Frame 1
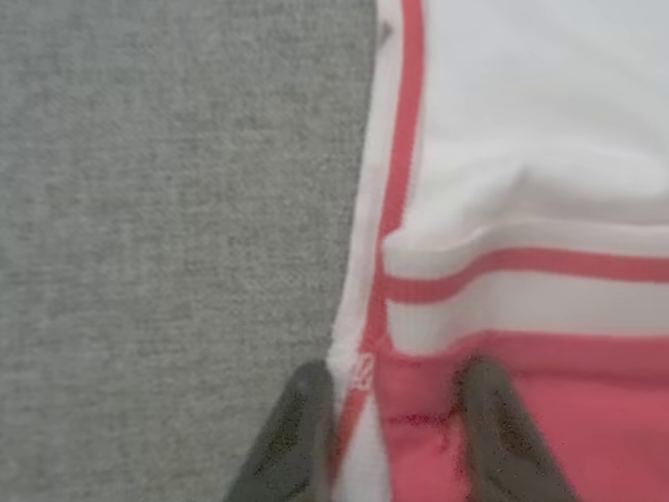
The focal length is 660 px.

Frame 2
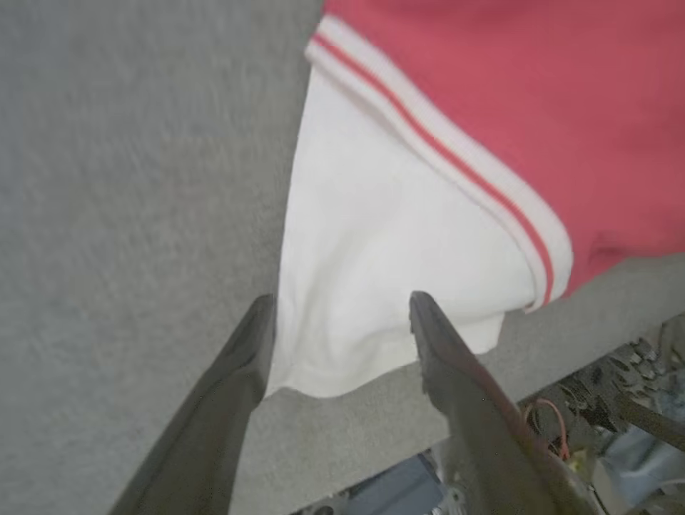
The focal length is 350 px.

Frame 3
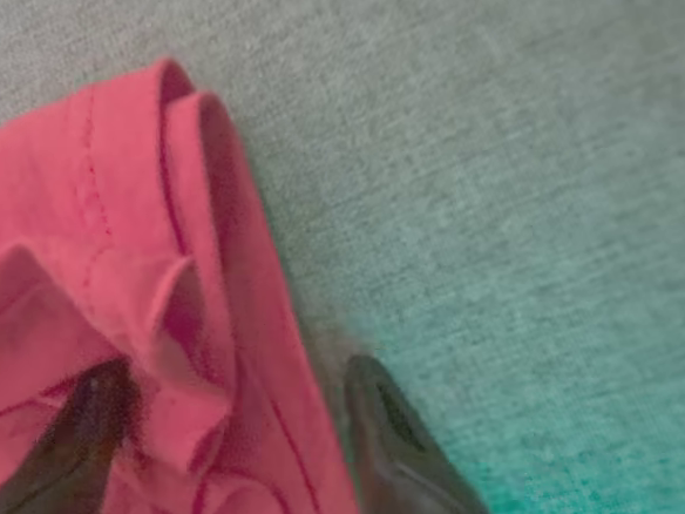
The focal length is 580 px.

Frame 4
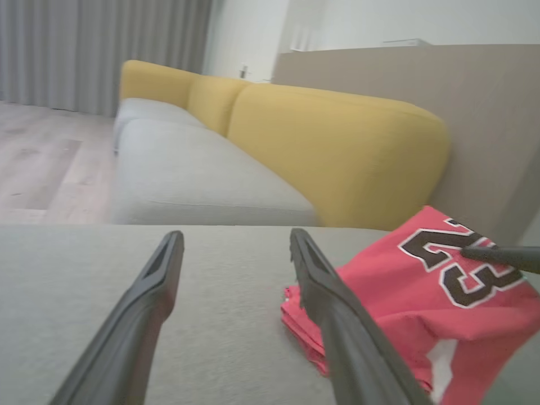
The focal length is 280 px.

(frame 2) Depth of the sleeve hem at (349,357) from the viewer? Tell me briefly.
5.5 inches or so.
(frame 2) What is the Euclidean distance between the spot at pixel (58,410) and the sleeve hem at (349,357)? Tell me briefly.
Around 4.2 inches.
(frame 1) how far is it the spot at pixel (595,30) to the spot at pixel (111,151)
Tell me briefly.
About 3.2 inches, straight-line.
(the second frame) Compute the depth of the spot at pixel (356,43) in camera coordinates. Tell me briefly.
It's about 4.7 inches away.
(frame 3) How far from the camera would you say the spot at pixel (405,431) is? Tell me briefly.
Roughly 3.4 inches from the viewpoint.
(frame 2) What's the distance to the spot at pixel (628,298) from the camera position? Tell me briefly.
8.1 inches.
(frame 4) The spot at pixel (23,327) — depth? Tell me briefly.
7.9 inches or so.
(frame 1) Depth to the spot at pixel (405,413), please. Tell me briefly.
3.7 inches, roughly.
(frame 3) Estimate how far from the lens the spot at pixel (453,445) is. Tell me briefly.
Its depth is about 3.6 inches.
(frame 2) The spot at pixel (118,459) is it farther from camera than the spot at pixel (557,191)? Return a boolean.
false
